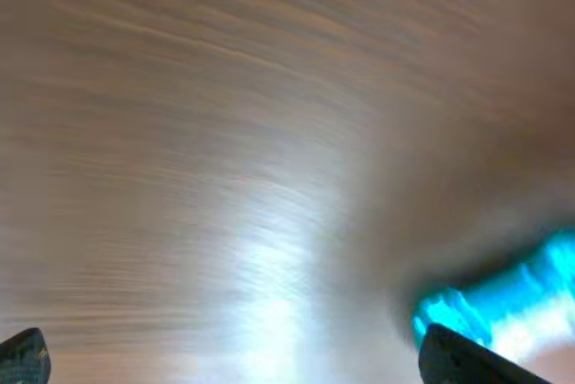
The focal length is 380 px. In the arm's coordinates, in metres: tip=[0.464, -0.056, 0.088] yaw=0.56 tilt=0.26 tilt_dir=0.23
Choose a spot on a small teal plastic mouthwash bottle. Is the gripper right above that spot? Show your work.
Small teal plastic mouthwash bottle: at (532, 310)
Where the gripper would land: (185, 181)
Error right in the picture ~ 0.227 m
Error up in the picture ~ -0.108 m
Picture right, in the arm's axes = (cos(yaw), sin(yaw)) = (cos(0.56), sin(0.56)) = (0.847, 0.531)
Picture up, in the arm's axes = (-sin(yaw), cos(yaw)) = (-0.531, 0.847)
Move = error right * picture right + error up * picture up = 0.227 * (0.847, 0.531) + (-0.108) * (-0.531, 0.847) = (0.250, 0.029) m
Target = tip + move = (0.464, -0.056) + (0.250, 0.029) = (0.714, -0.027) m
Length of the move = sqrt(0.250**2 + 0.029**2) = 0.252 m
Lined up (within 0.02 m)? 0.252 >= 0.02, so no
